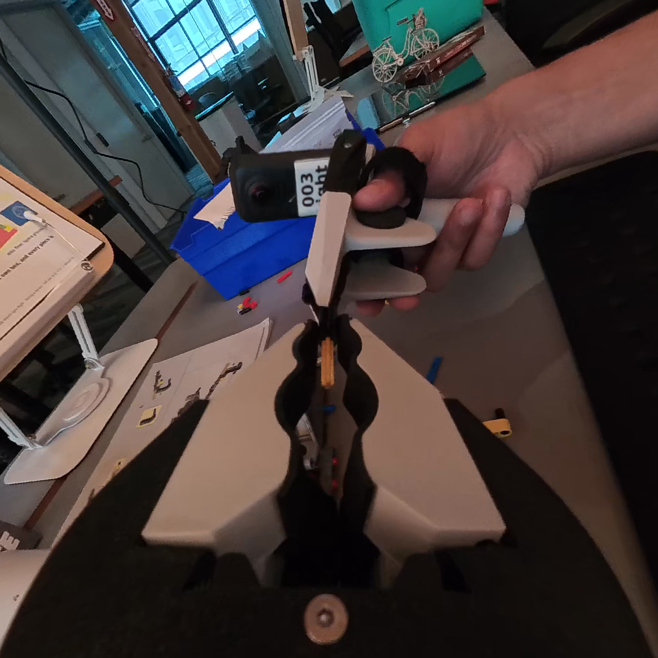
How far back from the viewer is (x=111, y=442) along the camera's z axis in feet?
1.297

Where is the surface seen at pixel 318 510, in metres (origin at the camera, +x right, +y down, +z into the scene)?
(-0.006, 0.112, 0.210)

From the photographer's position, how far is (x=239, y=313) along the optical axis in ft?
1.572

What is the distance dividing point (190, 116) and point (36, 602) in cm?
487.3

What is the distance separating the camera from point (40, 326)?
1.300 ft

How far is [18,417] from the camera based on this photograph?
177.8 cm

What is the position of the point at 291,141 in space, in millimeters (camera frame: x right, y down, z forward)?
(-44, -216, 454)

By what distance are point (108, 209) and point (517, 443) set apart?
2298 millimetres

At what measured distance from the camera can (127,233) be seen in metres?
4.564

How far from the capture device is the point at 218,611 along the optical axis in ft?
0.152

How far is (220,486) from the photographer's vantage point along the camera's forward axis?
0.229 feet

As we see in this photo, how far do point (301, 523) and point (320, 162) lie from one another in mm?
243

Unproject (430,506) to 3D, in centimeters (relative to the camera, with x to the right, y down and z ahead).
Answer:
(2.0, 3.4, 6.5)

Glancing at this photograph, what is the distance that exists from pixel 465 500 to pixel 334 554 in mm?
157

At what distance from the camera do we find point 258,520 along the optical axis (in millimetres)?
63

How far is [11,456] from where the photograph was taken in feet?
5.113
